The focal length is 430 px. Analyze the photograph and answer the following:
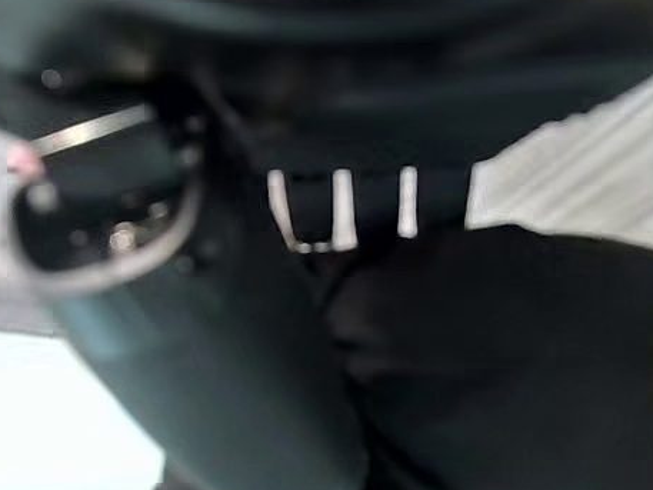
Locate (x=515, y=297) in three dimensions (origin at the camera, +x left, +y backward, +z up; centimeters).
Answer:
(-4.2, -9.2, -1.2)

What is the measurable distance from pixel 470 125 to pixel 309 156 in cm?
2.6

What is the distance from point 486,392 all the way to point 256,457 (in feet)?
0.142

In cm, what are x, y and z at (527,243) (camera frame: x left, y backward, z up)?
(-4.7, -9.6, 0.0)

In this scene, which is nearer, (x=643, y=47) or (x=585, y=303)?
(x=643, y=47)

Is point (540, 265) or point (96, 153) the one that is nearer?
point (96, 153)

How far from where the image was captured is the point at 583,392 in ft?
0.260

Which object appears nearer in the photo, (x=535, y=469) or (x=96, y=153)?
(x=96, y=153)

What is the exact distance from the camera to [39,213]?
2.04 inches

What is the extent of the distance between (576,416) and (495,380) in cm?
1.7

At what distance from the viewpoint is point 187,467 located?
6.3 cm

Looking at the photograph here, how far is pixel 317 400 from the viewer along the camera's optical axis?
2.47 inches

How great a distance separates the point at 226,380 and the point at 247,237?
0.018 metres

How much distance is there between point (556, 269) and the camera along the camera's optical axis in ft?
0.306

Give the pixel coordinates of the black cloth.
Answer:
(545, 385)

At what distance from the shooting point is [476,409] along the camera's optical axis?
0.252ft

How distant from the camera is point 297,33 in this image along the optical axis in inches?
1.91

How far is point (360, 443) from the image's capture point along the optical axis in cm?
7.3
